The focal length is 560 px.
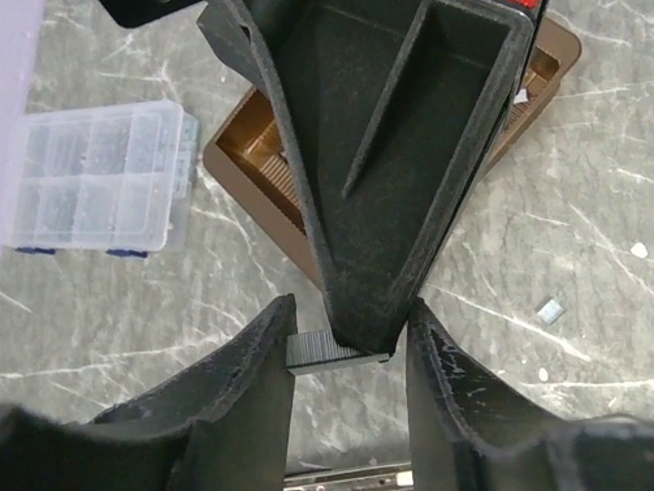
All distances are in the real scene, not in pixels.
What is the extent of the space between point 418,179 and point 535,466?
0.101 metres

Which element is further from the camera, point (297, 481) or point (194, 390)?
point (194, 390)

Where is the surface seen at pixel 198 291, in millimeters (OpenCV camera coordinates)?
(-114, 41, 516)

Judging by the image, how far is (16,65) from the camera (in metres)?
0.660

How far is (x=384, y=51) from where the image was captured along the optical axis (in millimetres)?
139

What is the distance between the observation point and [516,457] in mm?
31

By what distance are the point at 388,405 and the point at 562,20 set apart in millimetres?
419

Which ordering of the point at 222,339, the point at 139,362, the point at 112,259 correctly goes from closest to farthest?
the point at 222,339 → the point at 139,362 → the point at 112,259

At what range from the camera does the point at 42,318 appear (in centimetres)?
59.7

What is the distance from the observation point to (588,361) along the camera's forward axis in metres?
0.365

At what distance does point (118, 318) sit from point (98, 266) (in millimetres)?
61

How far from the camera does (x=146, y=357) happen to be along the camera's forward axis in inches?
20.89

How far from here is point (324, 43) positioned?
143 millimetres

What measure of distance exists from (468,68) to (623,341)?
29.7 centimetres

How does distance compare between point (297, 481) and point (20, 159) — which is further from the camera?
point (20, 159)

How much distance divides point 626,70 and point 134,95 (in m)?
0.461

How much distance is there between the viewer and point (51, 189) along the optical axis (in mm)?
561

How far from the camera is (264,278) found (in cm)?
48.8

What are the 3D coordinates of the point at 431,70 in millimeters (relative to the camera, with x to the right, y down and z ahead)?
(26, -42, 135)

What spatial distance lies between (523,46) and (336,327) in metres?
0.075

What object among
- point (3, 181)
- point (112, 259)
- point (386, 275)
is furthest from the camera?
point (3, 181)

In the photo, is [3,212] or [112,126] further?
[3,212]

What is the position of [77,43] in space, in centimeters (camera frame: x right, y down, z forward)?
(-27.4, -22.3, 64.4)
